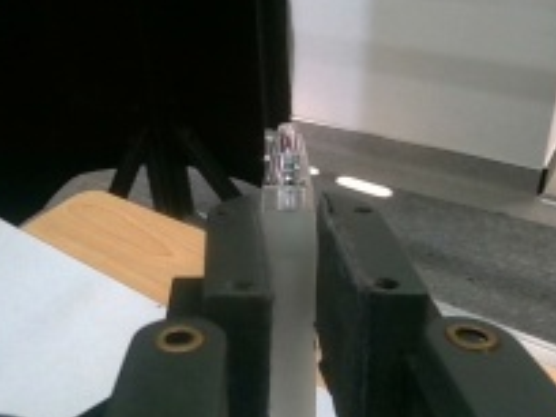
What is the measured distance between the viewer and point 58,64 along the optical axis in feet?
3.639

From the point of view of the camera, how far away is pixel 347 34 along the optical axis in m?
1.611

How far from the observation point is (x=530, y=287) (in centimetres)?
128.3

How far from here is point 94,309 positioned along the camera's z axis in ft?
1.281

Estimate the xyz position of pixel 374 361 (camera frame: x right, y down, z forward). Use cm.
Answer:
(1.2, 2.0, 7.7)

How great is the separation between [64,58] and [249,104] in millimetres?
401

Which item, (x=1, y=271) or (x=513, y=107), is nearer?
(x=1, y=271)

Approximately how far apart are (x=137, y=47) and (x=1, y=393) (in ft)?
3.309

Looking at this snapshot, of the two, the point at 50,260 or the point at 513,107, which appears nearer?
the point at 50,260

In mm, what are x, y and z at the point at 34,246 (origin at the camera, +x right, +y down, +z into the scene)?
(-192, 30, 451)

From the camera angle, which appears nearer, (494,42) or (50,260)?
(50,260)

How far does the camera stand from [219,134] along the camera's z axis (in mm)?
1376

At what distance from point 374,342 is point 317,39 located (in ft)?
5.468

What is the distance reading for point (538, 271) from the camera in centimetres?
132.3

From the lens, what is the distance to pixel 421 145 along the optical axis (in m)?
1.674

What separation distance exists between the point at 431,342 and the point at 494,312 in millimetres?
1248

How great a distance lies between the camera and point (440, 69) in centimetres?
153.2

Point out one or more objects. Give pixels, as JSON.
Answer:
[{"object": "clear tube", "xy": [287, 336]}]
